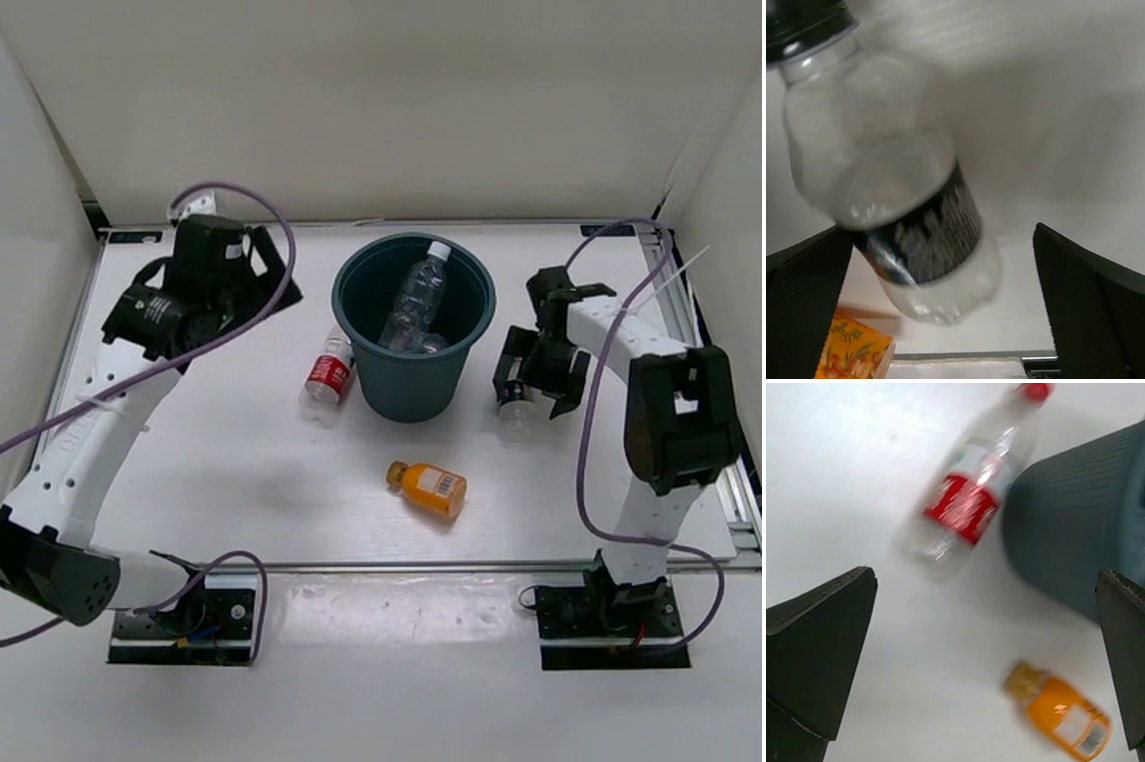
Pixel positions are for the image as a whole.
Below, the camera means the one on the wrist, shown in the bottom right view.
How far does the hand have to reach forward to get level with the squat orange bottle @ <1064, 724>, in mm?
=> approx. 29 mm
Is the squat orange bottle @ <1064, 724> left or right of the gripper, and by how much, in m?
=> 0.077 m to the right
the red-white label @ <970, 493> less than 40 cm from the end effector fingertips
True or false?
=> true
